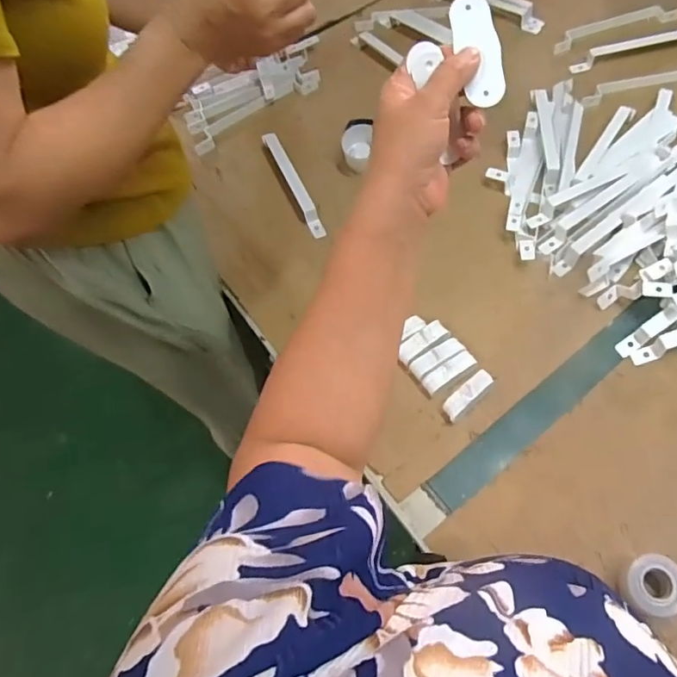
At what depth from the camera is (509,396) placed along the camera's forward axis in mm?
694

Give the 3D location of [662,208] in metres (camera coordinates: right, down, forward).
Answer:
(0.453, -0.182, 0.693)

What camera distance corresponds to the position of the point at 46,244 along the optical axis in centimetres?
59.0

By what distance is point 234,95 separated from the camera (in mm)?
1058

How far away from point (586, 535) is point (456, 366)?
0.253m

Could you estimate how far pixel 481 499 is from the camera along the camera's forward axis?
645 millimetres

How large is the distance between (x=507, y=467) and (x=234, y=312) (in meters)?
0.464

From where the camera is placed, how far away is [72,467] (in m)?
1.732

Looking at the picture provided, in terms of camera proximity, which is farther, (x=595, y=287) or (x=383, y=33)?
(x=383, y=33)

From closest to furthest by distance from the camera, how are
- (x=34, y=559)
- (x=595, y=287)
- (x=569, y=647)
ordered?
(x=569, y=647)
(x=595, y=287)
(x=34, y=559)

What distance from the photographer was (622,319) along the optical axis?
0.710 metres

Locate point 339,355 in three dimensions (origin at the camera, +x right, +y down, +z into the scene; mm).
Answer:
(3, 10, 352)

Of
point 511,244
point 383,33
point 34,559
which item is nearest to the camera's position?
point 511,244

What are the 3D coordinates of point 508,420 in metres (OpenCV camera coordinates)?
(0.226, 0.107, 0.689)

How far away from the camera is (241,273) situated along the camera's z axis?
840 millimetres

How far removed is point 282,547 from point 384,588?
61mm

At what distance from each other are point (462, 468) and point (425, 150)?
451 millimetres

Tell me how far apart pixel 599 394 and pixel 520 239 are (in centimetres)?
26.8

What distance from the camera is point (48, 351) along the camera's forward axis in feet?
5.759

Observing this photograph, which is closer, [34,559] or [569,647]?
[569,647]

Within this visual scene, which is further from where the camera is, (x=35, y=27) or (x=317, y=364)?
(x=35, y=27)

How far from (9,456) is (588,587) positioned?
165.6cm

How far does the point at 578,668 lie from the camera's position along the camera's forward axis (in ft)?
0.683
